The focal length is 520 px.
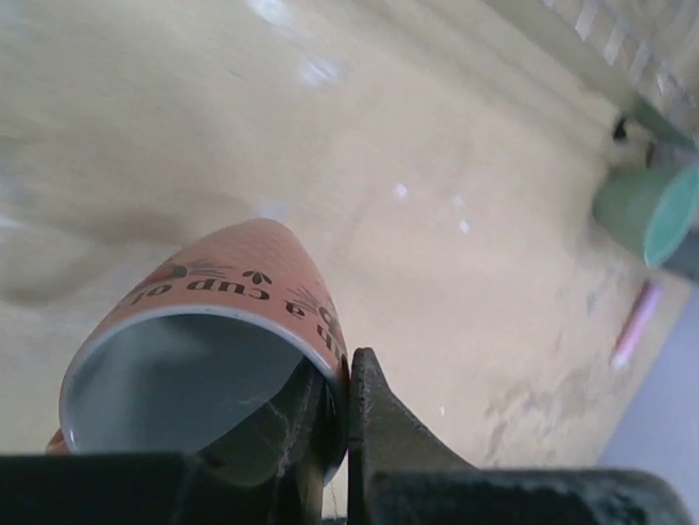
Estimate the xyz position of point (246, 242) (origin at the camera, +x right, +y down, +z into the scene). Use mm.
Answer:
(-31, -6, 157)

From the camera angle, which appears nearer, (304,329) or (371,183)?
(304,329)

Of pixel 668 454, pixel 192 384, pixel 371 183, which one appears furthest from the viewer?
pixel 668 454

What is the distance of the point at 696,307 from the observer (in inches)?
31.55

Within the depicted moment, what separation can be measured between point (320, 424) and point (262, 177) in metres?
0.160

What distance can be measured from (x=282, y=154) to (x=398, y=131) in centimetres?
7.2

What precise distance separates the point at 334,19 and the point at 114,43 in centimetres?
9.4

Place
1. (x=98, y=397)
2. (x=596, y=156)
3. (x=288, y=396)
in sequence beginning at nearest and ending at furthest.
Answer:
(x=288, y=396) → (x=98, y=397) → (x=596, y=156)

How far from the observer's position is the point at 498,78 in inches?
12.30

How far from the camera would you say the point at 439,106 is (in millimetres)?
291

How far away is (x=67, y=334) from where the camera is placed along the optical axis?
21.1 cm

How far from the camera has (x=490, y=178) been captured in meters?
0.346

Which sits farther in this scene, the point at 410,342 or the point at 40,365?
the point at 410,342

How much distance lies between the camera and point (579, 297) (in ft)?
1.685

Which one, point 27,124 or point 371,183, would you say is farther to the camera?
point 371,183

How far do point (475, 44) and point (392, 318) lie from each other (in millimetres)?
171

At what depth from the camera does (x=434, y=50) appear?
273 mm

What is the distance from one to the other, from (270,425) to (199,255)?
0.065 meters

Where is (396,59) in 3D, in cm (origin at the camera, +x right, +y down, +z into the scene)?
(2.4, -10.2, 26.0)

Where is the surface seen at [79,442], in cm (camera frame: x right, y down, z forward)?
(-6.5, 4.4, 12.6)

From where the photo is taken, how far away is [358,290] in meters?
0.306

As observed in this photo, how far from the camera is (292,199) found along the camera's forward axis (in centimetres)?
25.3

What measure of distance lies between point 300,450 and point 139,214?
16.1cm
